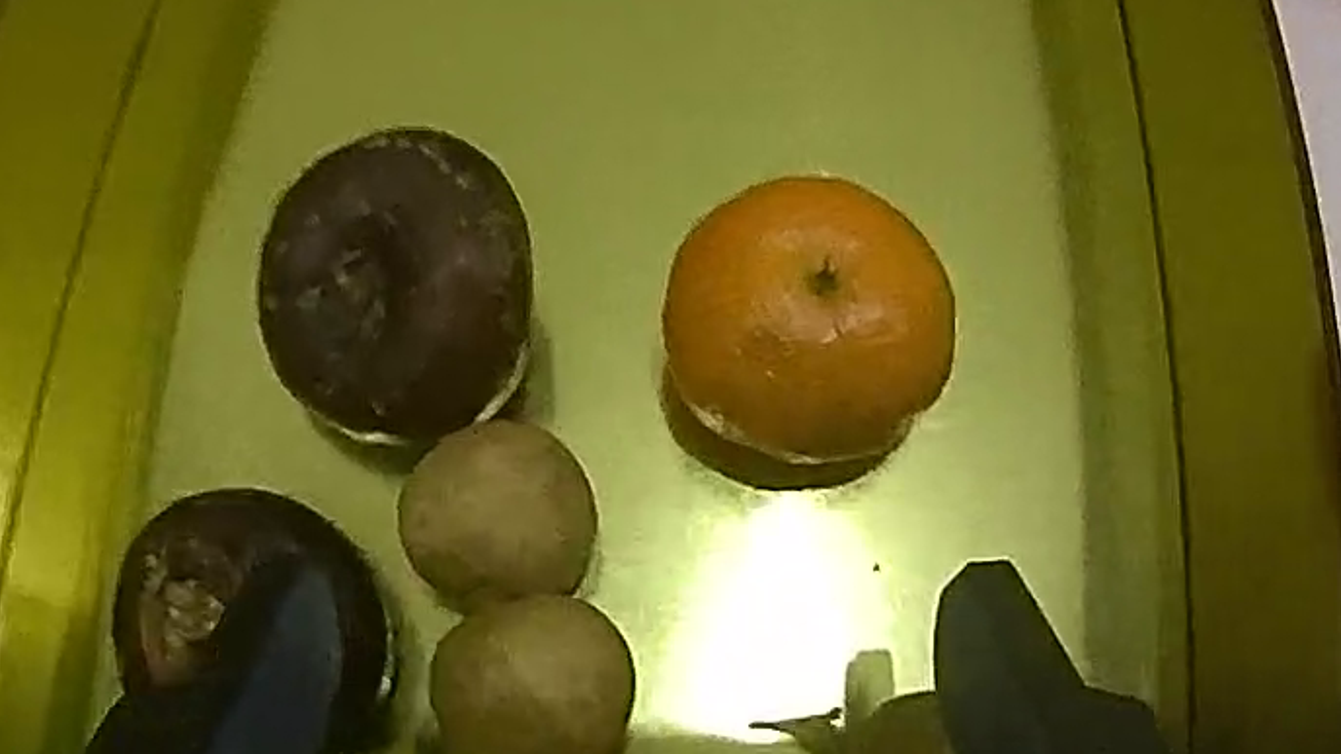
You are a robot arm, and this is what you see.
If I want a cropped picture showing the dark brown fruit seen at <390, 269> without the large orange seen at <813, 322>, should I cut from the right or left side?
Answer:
right
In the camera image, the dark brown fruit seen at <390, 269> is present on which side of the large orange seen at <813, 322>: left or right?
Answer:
left
